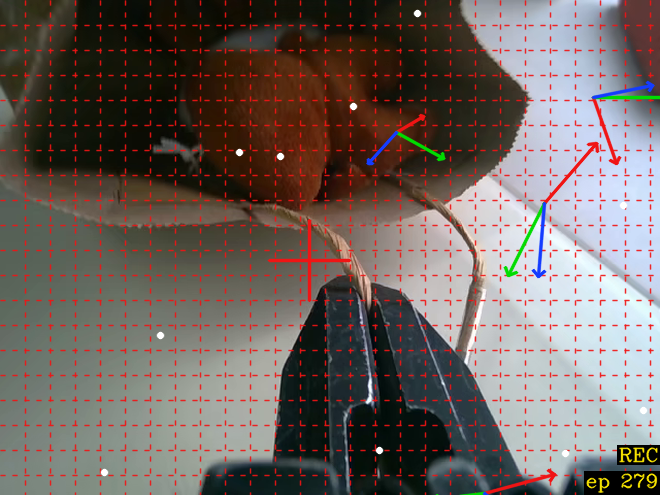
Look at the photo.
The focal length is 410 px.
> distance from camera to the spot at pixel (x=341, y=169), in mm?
162
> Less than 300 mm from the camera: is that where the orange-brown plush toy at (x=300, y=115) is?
yep
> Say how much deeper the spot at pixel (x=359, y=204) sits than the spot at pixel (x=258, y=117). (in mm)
27
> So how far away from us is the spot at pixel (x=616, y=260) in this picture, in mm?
186
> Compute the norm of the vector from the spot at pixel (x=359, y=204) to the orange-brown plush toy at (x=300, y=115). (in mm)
41
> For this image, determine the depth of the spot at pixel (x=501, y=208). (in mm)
204
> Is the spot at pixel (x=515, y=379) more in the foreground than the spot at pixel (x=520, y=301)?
yep
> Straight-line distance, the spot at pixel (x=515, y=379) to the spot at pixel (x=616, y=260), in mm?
89
